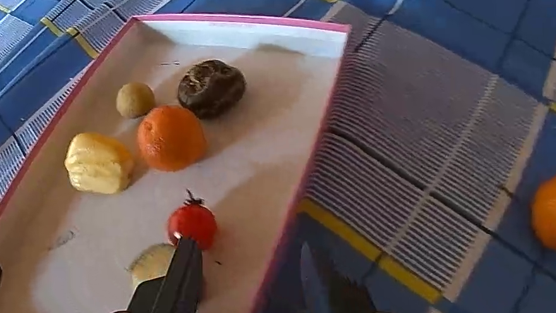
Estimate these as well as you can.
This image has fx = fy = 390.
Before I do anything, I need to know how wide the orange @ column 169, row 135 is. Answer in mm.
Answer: Approximately 39 mm.
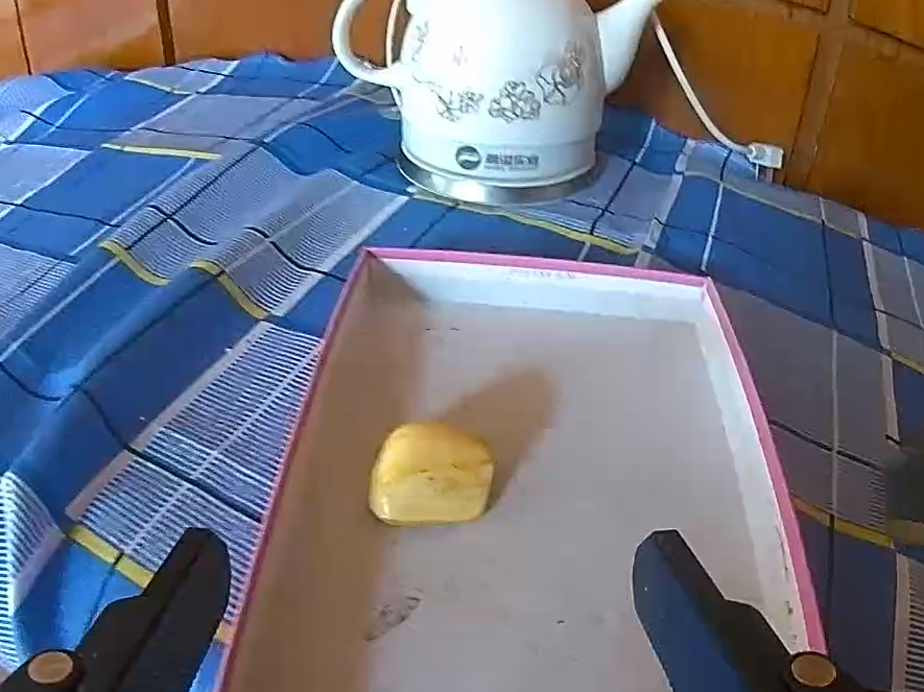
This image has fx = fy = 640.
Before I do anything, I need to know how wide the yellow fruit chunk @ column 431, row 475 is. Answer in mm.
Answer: Approximately 44 mm.
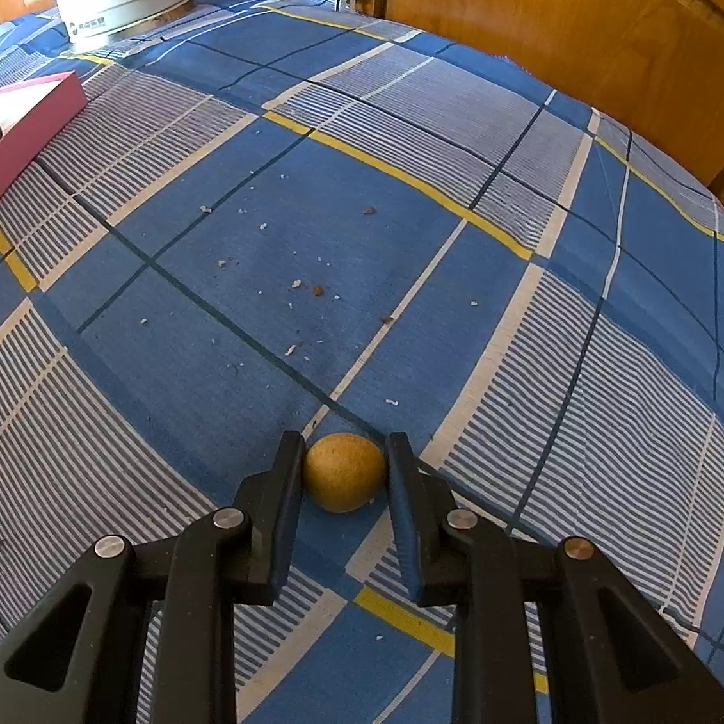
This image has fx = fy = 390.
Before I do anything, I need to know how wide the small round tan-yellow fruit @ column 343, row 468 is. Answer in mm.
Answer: Approximately 24 mm.
